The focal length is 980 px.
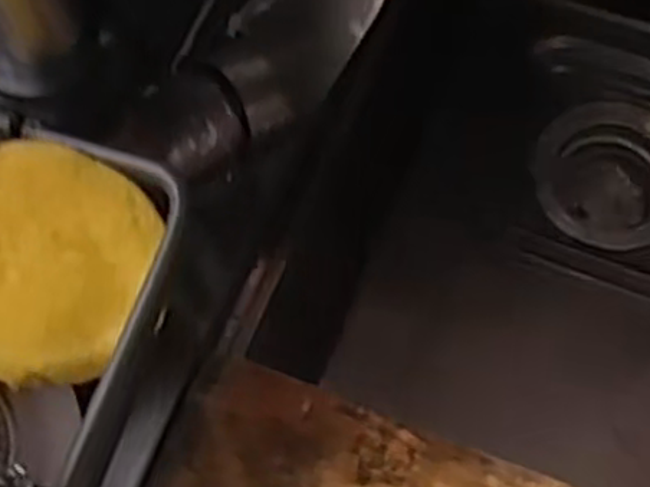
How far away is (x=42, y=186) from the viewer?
0.251 m

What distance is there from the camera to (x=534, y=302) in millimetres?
623

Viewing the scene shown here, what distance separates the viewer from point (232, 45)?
1.386 ft

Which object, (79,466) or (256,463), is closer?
(79,466)

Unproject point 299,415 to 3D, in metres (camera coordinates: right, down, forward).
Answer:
(-0.009, 0.063, 0.358)

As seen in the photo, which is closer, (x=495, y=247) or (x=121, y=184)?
(x=121, y=184)

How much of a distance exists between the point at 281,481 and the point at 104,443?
131 millimetres

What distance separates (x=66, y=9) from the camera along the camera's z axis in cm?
24.9

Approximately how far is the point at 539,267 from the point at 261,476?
0.313 metres

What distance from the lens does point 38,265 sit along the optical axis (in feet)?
0.807

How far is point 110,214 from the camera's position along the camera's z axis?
256mm

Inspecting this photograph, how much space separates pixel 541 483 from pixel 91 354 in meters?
0.178

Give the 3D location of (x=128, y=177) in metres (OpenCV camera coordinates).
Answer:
(-0.052, -0.017, 0.259)

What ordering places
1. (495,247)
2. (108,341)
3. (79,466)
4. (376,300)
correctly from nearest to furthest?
(79,466) → (108,341) → (495,247) → (376,300)

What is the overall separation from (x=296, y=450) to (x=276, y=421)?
1.3cm

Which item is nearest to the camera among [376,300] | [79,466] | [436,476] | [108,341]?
[79,466]

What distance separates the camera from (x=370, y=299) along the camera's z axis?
683mm

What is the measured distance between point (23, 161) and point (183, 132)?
0.086 metres

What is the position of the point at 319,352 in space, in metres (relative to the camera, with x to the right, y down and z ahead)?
(-0.004, 0.079, 0.707)

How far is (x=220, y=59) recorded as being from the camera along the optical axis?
42.2 centimetres

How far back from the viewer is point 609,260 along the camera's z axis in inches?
24.17

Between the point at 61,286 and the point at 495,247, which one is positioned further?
the point at 495,247
